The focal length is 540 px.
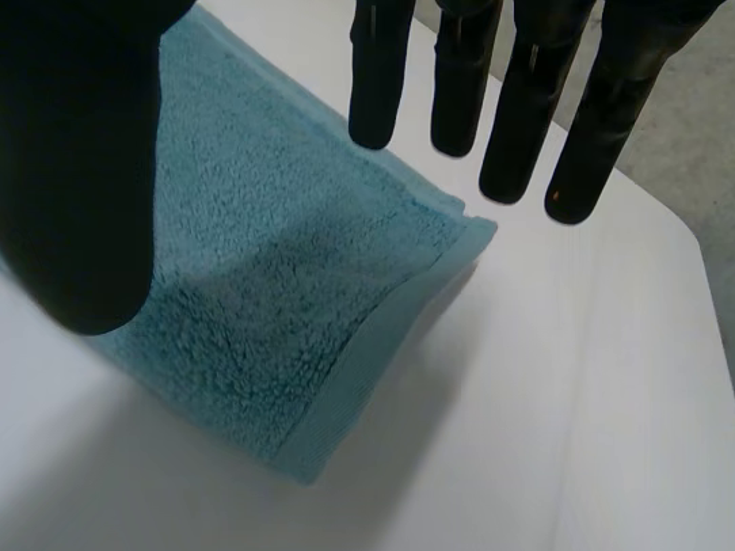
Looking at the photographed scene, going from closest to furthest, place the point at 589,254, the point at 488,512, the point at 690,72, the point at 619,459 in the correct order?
the point at 488,512 → the point at 619,459 → the point at 589,254 → the point at 690,72

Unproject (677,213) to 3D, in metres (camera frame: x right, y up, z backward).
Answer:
(0.366, 0.073, -0.628)

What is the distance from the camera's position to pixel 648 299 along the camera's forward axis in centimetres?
40.1

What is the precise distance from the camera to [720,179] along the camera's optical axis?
0.595m

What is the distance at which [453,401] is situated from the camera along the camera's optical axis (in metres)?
0.231

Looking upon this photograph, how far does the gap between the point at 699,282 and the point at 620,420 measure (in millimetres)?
280

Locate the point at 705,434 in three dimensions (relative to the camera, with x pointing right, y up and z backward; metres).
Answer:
(0.206, -0.097, -0.320)

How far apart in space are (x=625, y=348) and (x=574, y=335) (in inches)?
1.95

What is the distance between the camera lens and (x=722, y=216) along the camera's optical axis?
610 mm

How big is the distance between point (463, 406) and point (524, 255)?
13.6cm

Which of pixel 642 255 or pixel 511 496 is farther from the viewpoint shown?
pixel 642 255

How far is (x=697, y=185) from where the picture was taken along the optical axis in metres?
0.607

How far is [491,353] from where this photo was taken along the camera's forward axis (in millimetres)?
262

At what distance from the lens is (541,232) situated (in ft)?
1.222

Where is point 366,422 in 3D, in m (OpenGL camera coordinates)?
(0.000, -0.056, -0.202)

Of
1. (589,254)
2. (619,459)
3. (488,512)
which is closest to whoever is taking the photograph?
(488,512)

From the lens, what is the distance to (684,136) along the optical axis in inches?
23.31

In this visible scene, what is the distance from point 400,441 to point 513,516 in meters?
0.058

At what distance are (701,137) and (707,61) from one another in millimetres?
78

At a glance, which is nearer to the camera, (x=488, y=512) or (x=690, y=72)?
(x=488, y=512)

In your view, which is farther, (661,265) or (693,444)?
(661,265)

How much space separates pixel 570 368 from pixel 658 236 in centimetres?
30.5

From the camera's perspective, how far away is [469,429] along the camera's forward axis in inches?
8.93
